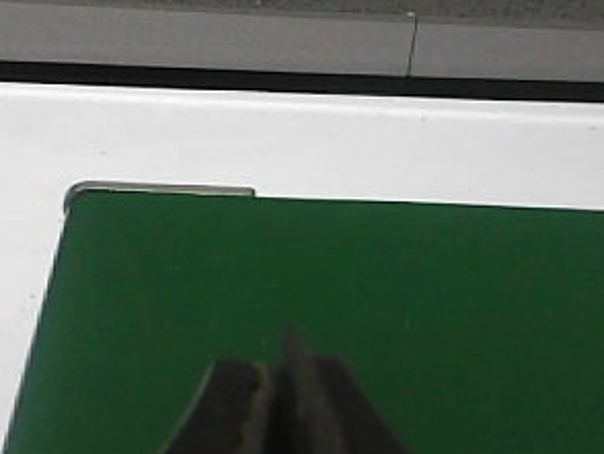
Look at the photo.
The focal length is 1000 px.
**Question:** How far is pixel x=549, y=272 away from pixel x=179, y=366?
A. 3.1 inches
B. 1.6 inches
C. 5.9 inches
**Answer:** C.

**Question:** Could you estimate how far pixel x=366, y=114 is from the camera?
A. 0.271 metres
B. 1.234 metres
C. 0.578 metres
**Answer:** C.

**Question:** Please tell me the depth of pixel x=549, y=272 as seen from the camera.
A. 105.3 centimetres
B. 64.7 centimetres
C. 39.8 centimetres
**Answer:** C.

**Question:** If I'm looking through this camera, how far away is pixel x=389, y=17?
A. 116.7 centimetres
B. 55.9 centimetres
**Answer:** B.

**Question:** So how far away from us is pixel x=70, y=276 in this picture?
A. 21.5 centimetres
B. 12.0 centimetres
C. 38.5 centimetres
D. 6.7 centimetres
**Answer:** C.

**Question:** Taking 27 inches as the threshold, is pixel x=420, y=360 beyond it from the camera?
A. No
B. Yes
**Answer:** A.

